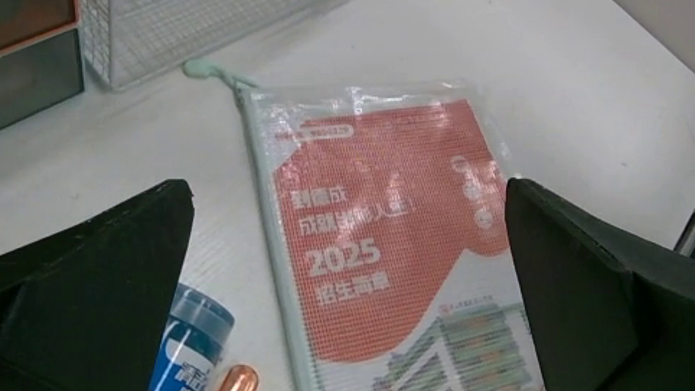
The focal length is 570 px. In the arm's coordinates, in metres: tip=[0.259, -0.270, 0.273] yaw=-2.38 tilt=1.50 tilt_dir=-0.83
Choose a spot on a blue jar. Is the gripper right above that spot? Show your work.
Blue jar: pixel (199, 323)
Spot straight below the gripper: (225, 377)
Offset right in the picture: about -0.022 m
Offset up in the picture: about 0.019 m
Picture right, in the arm's axes = (cos(yaw), sin(yaw)) = (cos(-2.38), sin(-2.38)) = (-0.724, -0.690)
Picture up, in the arm's axes = (-sin(yaw), cos(yaw)) = (0.690, -0.724)
Move = offset right * picture right + offset up * picture up = -0.022 * (-0.724, -0.690) + 0.019 * (0.690, -0.724) = (0.029, 0.001) m
Target = tip + move = (0.259, -0.270) + (0.029, 0.001) = (0.288, -0.269) m
Length of the move = sqrt(0.029^2 + 0.001^2) = 0.029 m
Lined up (within 0.02 m)? 0.029 >= 0.02, so no
